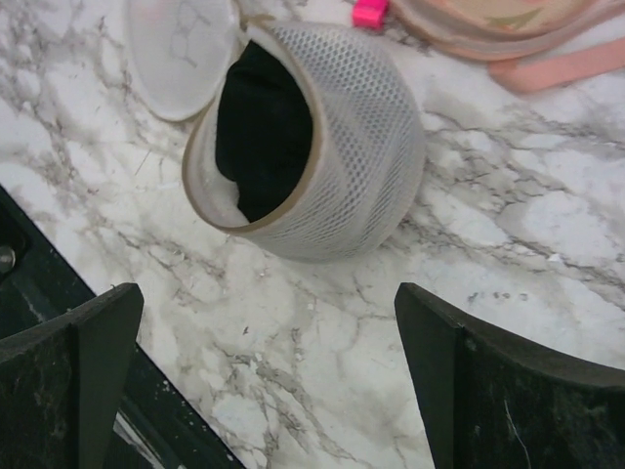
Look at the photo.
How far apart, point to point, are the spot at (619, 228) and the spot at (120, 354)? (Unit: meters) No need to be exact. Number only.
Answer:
0.34
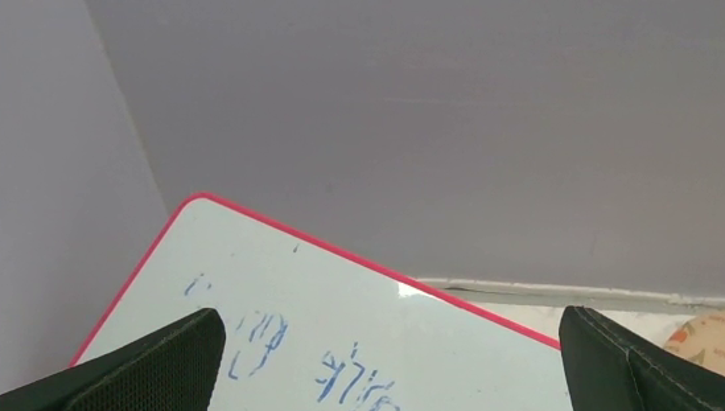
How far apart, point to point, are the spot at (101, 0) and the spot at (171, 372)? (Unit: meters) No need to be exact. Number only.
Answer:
0.56
